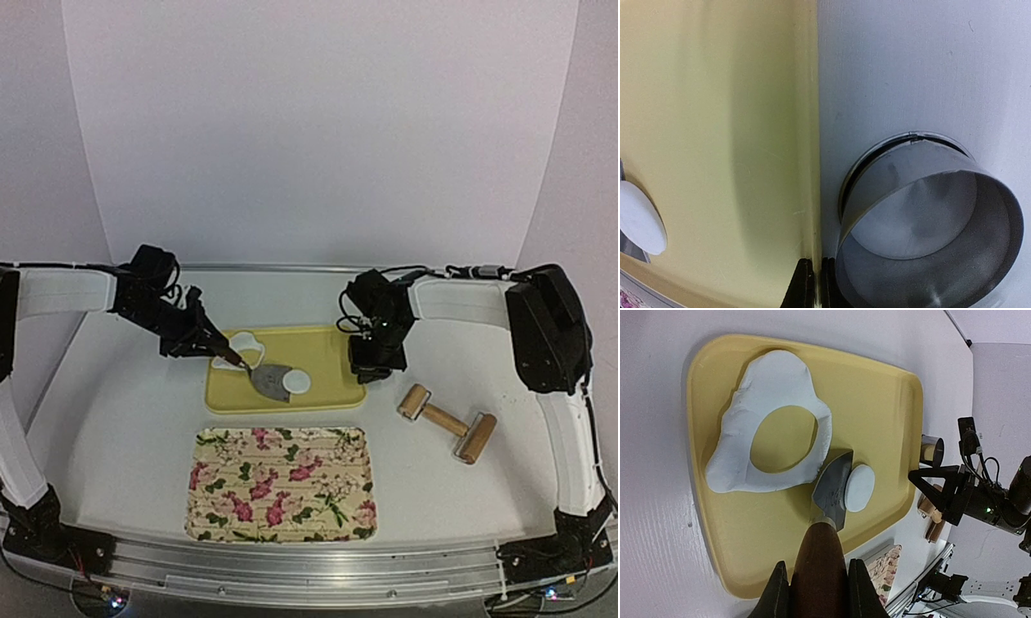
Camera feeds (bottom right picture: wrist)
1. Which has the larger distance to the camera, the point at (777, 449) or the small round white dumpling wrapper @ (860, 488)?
the small round white dumpling wrapper @ (860, 488)
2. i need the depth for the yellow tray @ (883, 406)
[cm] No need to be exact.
approximately 26 cm
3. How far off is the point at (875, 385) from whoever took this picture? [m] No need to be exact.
approximately 0.24 m
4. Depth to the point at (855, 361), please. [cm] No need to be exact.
approximately 21 cm
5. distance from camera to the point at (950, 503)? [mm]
approximately 271 mm
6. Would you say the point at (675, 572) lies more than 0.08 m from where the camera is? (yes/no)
yes
